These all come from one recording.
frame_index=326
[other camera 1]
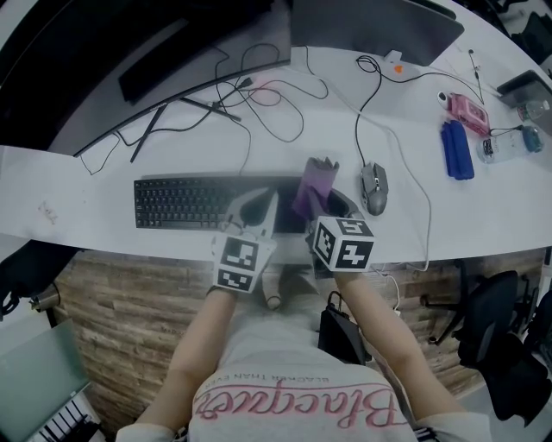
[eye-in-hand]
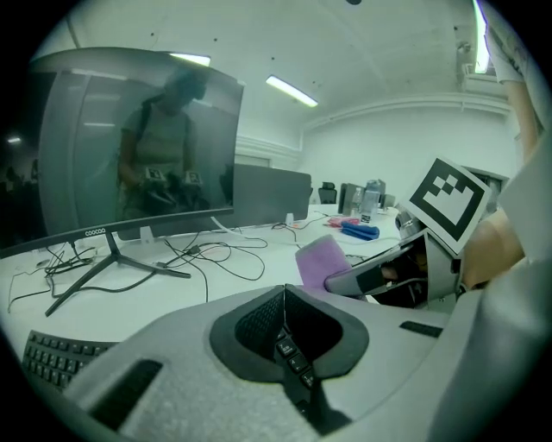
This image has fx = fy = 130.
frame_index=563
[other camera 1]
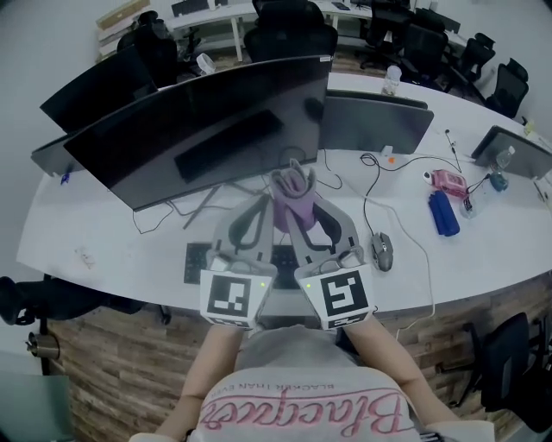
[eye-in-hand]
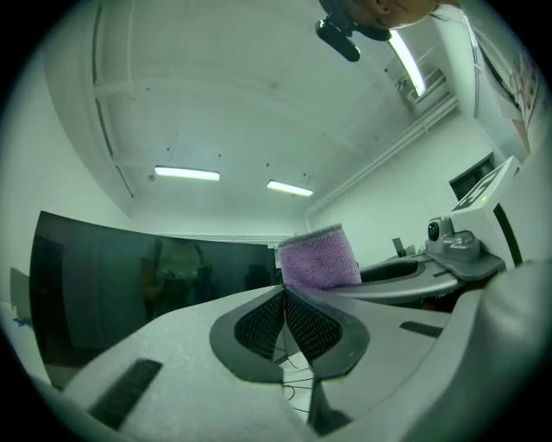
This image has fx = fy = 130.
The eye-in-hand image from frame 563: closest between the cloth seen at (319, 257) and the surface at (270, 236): The cloth seen at (319, 257)
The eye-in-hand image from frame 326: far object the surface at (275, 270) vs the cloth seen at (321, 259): The surface at (275, 270)
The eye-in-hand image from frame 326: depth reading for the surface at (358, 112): 210 centimeters
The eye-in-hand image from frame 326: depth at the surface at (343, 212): 90 centimeters
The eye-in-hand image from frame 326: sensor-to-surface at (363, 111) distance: 200 centimeters
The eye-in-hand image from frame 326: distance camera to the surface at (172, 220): 23 centimeters
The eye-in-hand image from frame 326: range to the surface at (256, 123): 276 centimeters
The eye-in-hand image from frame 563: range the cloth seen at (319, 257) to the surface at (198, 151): 302 centimeters
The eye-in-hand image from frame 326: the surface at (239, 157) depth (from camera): 309 centimeters
